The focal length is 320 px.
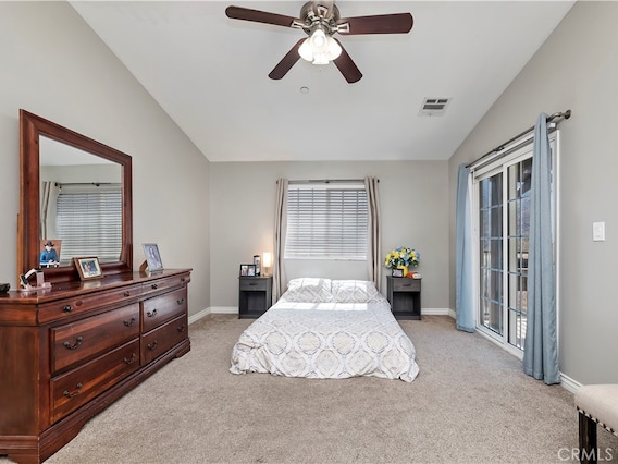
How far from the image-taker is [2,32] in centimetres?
217

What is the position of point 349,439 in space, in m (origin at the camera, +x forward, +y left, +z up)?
(1.94, -0.25, -1.26)

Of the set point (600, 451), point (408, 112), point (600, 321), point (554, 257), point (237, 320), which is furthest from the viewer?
point (237, 320)

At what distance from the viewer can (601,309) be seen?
7.47ft

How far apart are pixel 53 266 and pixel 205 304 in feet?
9.33

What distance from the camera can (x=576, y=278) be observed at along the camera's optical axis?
98.9 inches

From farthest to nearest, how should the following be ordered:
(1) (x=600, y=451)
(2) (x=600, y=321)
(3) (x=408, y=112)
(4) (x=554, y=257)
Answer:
1. (3) (x=408, y=112)
2. (4) (x=554, y=257)
3. (2) (x=600, y=321)
4. (1) (x=600, y=451)

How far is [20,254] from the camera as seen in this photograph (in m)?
2.19

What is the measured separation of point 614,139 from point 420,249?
3.11 m

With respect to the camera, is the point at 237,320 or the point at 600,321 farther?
the point at 237,320

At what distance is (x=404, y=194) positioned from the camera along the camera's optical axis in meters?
5.17

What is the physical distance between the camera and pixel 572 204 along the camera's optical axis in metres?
2.54

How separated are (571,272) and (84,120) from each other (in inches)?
171

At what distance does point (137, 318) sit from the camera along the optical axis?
2678mm

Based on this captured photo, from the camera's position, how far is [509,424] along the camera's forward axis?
2.08m

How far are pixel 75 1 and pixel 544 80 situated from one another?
410 centimetres

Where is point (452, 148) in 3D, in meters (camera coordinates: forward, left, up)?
(4.80, -2.15, 1.25)

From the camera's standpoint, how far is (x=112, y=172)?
312 centimetres

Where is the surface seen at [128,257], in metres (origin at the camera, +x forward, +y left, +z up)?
(3.28, 1.84, -0.26)

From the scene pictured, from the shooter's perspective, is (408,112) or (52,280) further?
(408,112)

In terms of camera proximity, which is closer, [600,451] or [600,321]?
[600,451]

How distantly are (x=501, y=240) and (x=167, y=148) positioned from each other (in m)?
4.24

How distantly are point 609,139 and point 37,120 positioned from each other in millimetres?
4036
